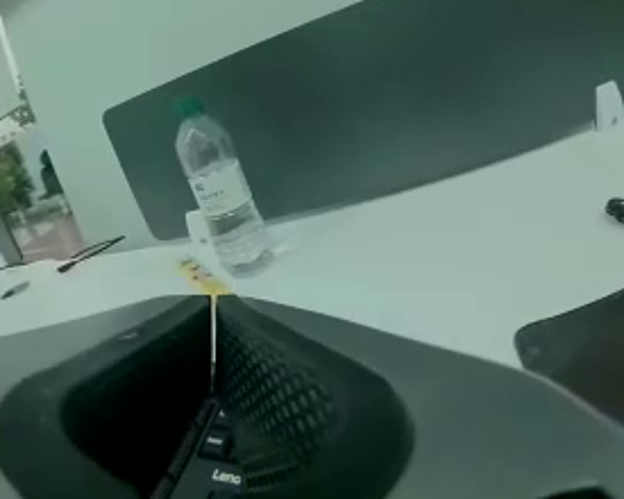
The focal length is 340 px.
Operator: The point at 439,327 or the point at 316,259, which one's closer? Answer in JSON.
Robot: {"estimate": "point at 439,327"}
Operator: What's the range from the camera to the point at 164,116, in cm? Answer in JSON.
Robot: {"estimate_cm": 42.6}
Operator: The point at 175,259 closer than 30 cm to the lens? Answer in JSON.
Robot: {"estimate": false}
Operator: which is nearer, the point at 479,200 or the point at 64,26
Answer in JSON.
Robot: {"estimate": "point at 479,200"}
Operator: what is distance of the point at 452,32 to the camera
Report lengths in cm. Answer in JSON.
Robot: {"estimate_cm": 34.9}
